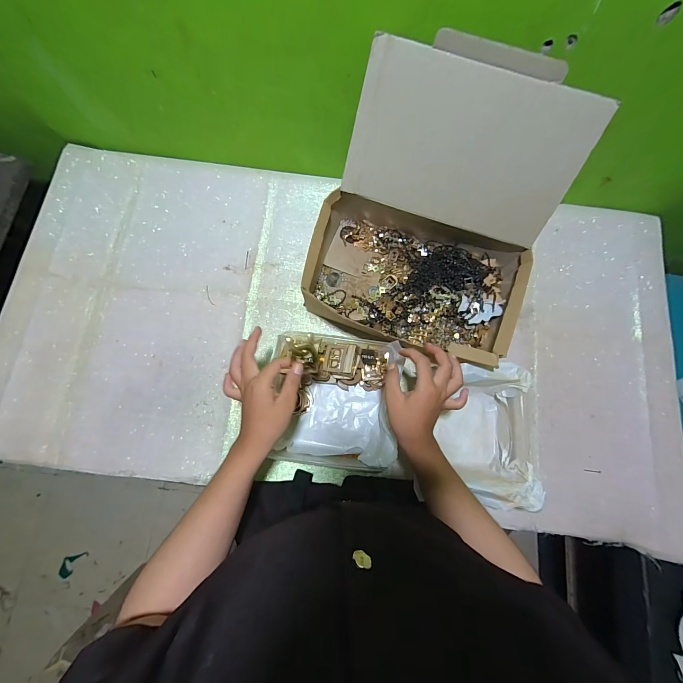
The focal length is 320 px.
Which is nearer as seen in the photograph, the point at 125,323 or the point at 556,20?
the point at 556,20

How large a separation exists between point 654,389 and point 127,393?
2.954 ft

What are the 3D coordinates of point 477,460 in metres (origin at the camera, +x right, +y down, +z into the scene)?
(0.225, 0.198, 0.529)

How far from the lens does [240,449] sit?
1.200 feet

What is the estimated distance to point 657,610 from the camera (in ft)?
1.882

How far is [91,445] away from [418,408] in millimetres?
527

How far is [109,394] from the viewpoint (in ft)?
1.781

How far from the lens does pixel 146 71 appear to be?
1.568 ft

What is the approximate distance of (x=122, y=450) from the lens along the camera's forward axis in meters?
0.523

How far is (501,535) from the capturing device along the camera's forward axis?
0.354m

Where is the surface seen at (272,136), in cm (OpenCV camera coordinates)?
(-12.4, -36.9, 57.5)

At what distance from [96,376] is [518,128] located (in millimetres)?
751

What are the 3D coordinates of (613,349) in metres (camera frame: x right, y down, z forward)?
(0.485, 0.014, 0.570)

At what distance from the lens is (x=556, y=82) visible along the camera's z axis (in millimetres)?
384

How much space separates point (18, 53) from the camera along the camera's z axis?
0.480 meters

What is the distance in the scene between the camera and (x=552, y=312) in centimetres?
58.6

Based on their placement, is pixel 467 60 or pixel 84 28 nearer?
pixel 467 60

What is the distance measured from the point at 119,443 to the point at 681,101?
97.4 centimetres

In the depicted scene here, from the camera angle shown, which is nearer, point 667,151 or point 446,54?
point 446,54

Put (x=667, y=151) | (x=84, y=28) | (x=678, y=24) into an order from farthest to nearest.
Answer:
1. (x=667, y=151)
2. (x=84, y=28)
3. (x=678, y=24)

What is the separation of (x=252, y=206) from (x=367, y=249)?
243 millimetres

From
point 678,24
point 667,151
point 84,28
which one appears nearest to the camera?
point 678,24

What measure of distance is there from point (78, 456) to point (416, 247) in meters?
0.675
